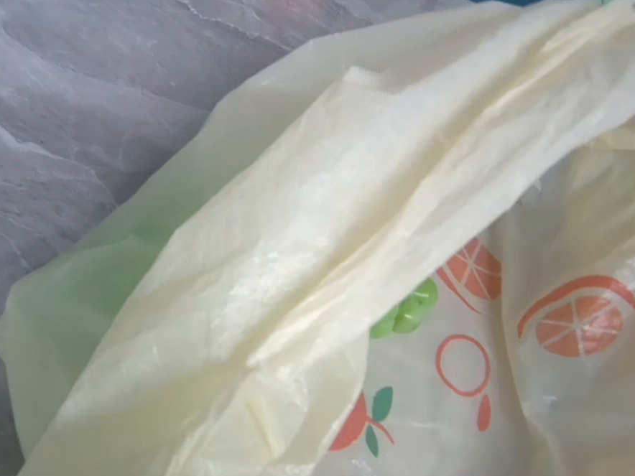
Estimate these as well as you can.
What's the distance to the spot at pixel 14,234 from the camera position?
I'd estimate 17.5 cm.
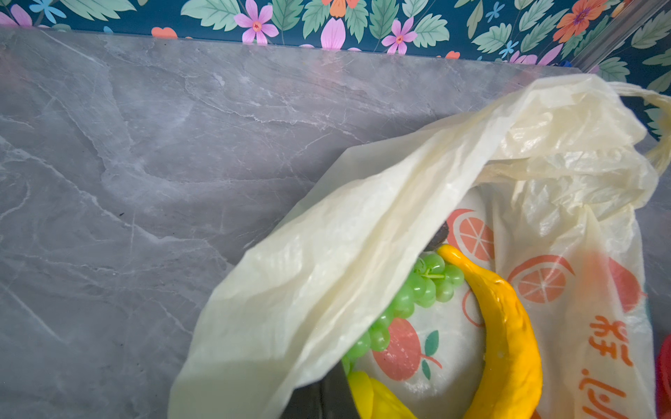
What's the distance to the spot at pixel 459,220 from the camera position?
I'd estimate 25.4 cm.
